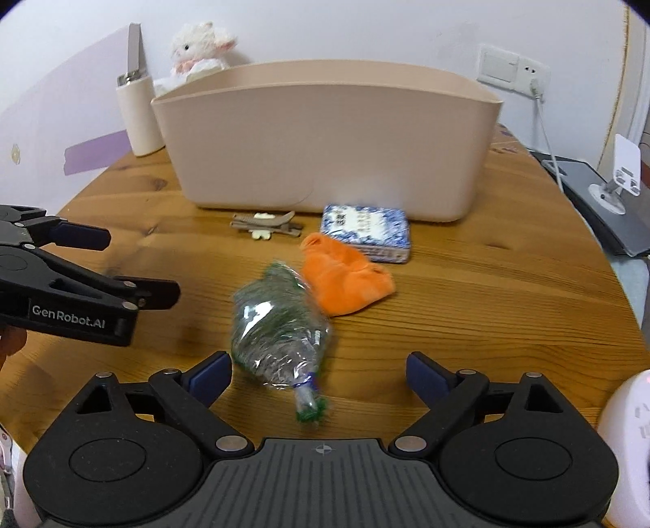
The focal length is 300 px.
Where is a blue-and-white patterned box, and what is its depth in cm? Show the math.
Position in the image: (366, 232)
Opposite edges: (320, 229), (410, 237)
Size in the image = √((410 - 320)² + (237 - 229)²) = 90 px
Actual size ≈ 6.5 cm
Depth = focal length × actual size / size in the image = 300 × 6.5 / 90 = 21.7 cm
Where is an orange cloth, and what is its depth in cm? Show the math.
Position in the image: (345, 284)
Opposite edges: (322, 234), (365, 307)
Size in the image = √((365 - 322)² + (307 - 234)²) = 85 px
Actual size ≈ 5.6 cm
Depth = focal length × actual size / size in the image = 300 × 5.6 / 85 = 19.8 cm
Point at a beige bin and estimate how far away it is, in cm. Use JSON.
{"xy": [325, 142], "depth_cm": 20.1}
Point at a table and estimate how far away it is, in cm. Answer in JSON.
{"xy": [488, 305], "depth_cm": 19.4}
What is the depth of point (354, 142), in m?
0.199
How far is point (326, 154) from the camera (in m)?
0.209
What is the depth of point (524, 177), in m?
0.340
